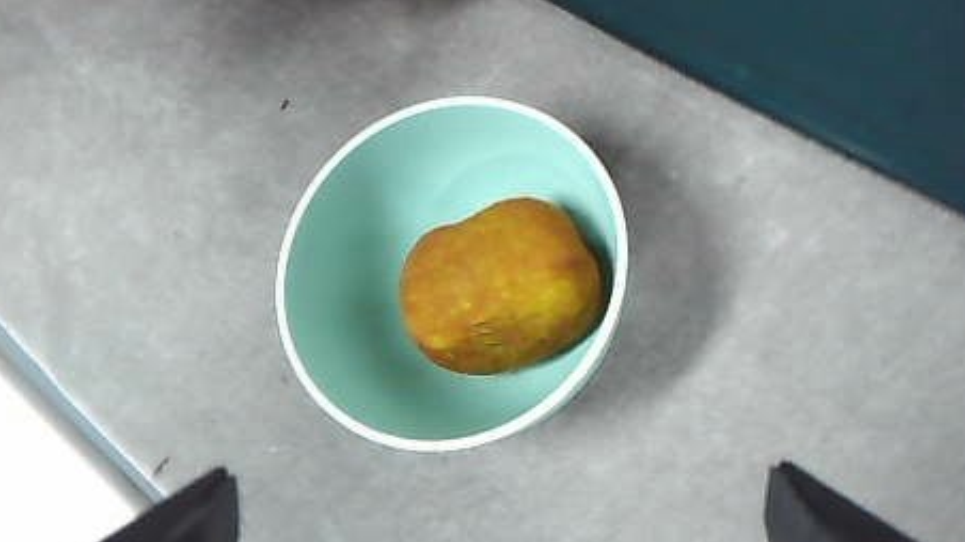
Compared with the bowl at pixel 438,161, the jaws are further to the right in the image.
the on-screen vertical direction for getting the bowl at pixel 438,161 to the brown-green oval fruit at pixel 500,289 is down
